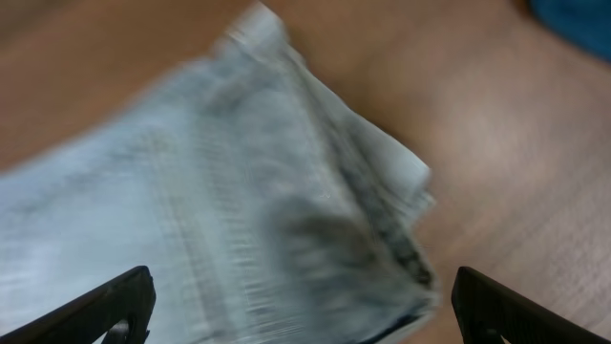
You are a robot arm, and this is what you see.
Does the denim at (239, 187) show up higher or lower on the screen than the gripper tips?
In the shot, the denim at (239, 187) appears higher than the gripper tips.

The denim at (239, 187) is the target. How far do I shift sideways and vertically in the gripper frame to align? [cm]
Shift 5.1 cm left and 4.3 cm down.

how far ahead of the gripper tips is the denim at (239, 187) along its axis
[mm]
138 mm more.

